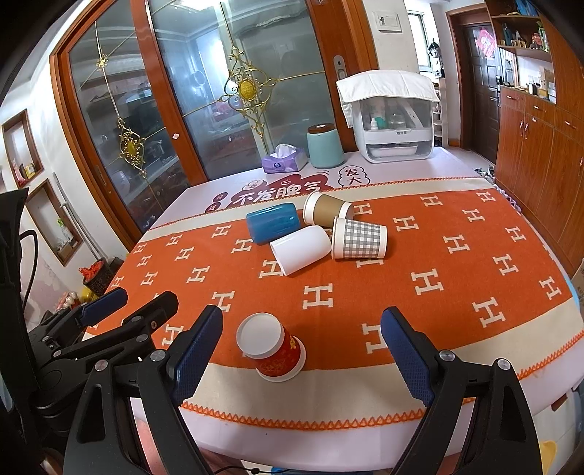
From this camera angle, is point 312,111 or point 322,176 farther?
point 312,111

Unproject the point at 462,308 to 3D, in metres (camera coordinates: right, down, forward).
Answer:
(0.234, 0.083, 0.257)

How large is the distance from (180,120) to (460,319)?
3.547 ft

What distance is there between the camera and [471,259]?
0.311 metres

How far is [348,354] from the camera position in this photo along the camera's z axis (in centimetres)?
26.3

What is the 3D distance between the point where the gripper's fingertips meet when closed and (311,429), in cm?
18.3

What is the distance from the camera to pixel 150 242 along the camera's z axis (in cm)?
63.0

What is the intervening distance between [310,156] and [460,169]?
1.642ft

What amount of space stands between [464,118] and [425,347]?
143.92 inches

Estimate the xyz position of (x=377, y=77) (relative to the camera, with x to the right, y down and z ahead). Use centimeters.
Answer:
(22.3, -50.7, 48.0)

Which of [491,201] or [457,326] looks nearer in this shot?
[457,326]

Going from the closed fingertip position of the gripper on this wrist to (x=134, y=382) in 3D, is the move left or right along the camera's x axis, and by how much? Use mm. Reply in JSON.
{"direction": "left", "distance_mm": 66}

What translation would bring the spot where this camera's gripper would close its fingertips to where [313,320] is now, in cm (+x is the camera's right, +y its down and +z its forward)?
(1.6, 6.4, 18.4)

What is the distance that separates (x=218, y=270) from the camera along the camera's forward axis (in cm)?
44.2

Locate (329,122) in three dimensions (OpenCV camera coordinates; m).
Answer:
(0.106, -0.500, 0.765)

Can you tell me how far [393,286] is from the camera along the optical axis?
1.056 ft

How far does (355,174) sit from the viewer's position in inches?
24.80

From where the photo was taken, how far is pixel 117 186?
98.4 centimetres

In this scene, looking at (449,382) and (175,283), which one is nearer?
(449,382)

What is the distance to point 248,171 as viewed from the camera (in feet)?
2.813

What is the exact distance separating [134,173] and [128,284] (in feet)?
2.749

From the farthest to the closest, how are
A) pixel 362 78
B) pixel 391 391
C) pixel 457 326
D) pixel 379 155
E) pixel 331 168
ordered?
pixel 331 168, pixel 379 155, pixel 362 78, pixel 457 326, pixel 391 391

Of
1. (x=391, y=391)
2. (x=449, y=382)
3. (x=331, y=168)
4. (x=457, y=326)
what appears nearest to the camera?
(x=449, y=382)

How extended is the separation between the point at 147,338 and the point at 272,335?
15.4cm

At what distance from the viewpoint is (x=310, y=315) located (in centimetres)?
32.0

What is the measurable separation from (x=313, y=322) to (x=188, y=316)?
0.232 meters

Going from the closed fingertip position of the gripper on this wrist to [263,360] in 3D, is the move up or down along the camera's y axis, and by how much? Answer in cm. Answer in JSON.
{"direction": "down", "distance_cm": 8.2}
